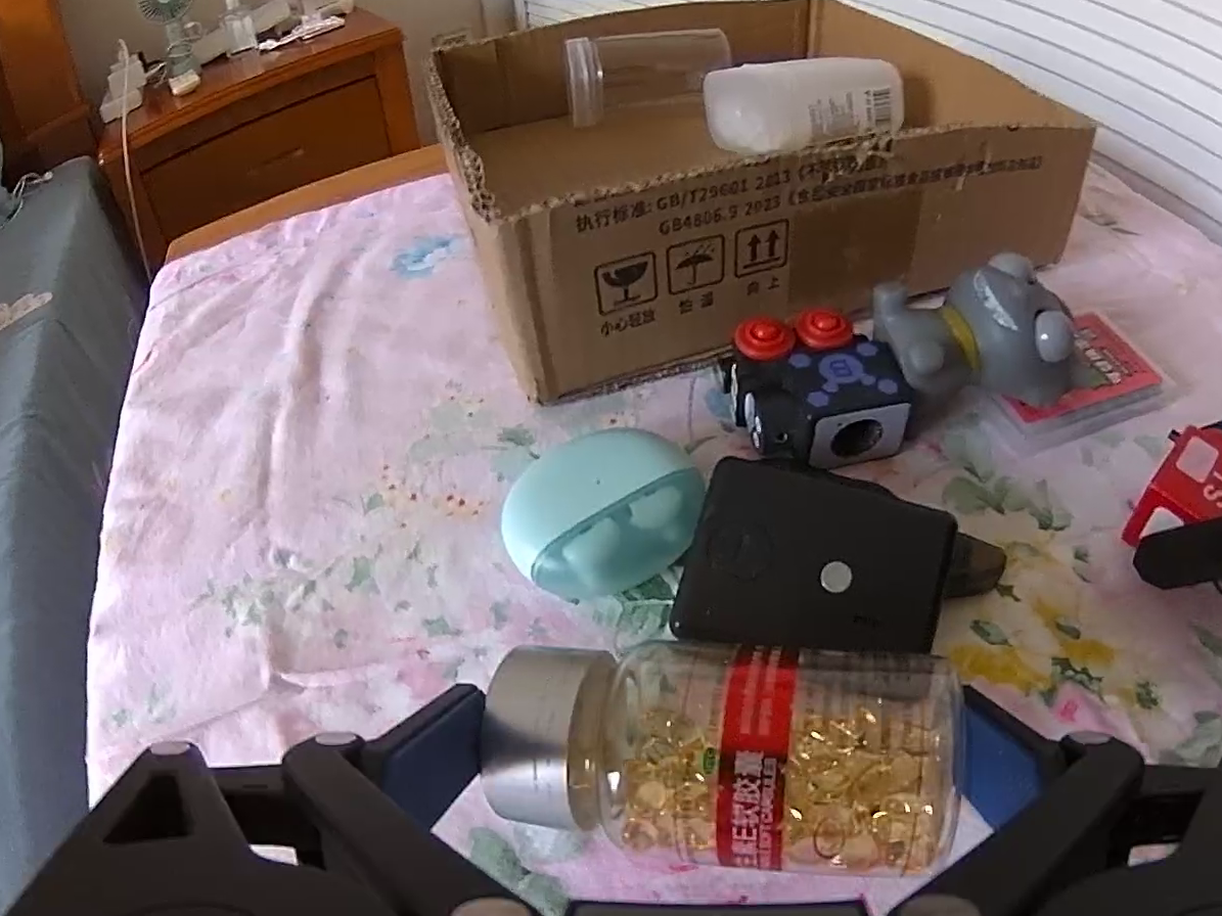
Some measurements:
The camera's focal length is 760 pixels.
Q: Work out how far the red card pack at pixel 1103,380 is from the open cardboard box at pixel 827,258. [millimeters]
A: 113
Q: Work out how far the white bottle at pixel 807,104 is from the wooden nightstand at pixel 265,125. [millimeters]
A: 904
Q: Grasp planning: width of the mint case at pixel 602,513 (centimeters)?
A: 5.7
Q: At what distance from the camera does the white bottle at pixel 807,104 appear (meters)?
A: 0.316
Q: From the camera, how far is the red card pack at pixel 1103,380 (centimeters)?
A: 25.7
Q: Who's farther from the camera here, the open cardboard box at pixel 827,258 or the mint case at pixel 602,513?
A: open cardboard box
